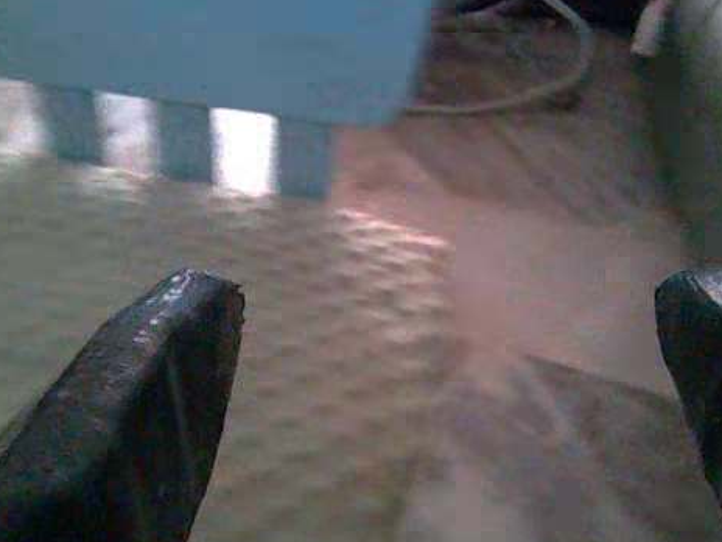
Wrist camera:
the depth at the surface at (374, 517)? 11.3 in.
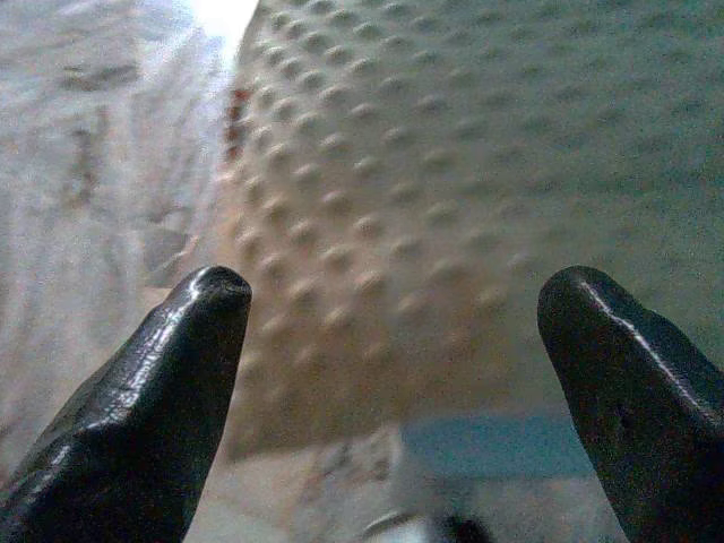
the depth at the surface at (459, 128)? 6.3 in.
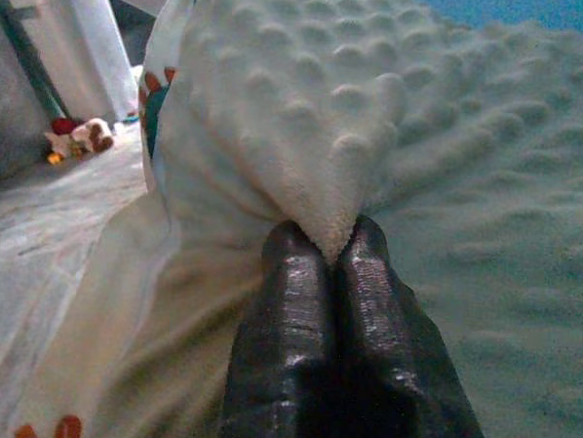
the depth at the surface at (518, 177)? 4.5 in.
